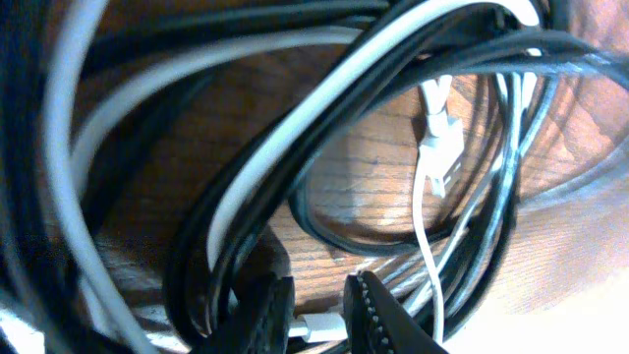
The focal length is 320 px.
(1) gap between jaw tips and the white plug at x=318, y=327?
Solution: 0.019 metres
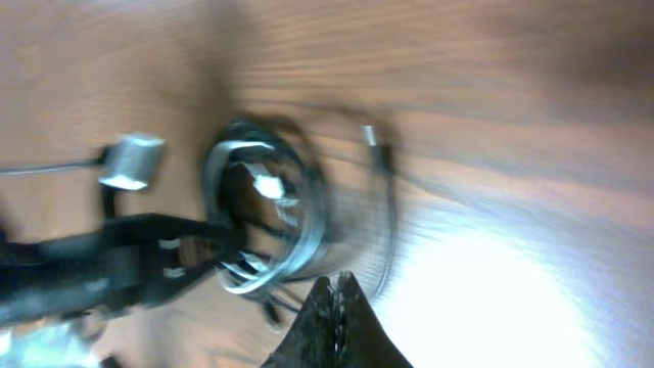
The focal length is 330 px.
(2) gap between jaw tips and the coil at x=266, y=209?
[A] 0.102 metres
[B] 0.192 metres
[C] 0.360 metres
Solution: B
